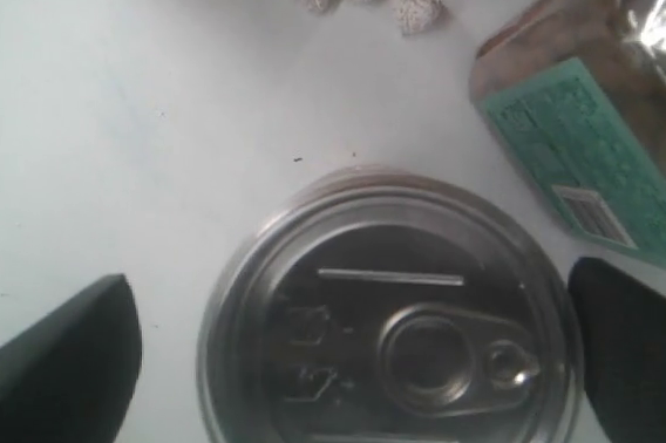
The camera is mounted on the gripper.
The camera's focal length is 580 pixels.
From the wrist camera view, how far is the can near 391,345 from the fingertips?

1.9 cm

